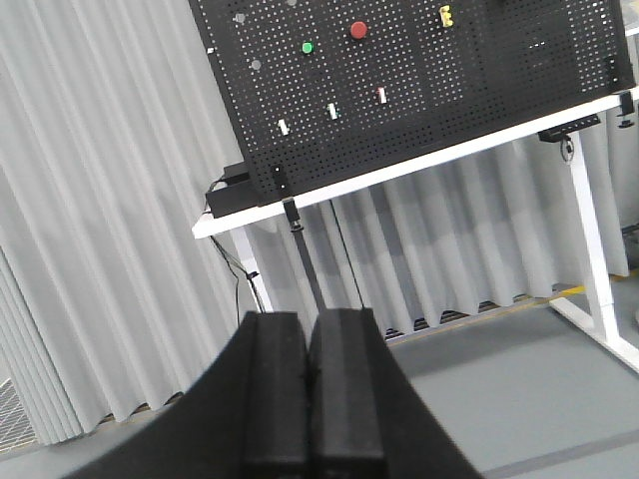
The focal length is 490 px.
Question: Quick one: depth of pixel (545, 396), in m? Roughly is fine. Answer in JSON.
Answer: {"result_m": 1.5}

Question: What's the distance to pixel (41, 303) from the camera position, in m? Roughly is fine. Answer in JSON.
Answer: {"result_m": 1.9}

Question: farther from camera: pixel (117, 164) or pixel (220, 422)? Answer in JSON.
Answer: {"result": "pixel (117, 164)"}

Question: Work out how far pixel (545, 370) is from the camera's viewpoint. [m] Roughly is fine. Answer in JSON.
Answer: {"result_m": 1.6}

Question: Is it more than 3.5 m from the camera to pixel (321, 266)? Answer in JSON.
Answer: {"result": false}

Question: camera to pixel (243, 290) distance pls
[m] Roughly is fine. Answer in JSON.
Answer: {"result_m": 2.0}

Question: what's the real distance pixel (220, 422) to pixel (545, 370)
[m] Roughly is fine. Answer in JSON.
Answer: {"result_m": 1.8}

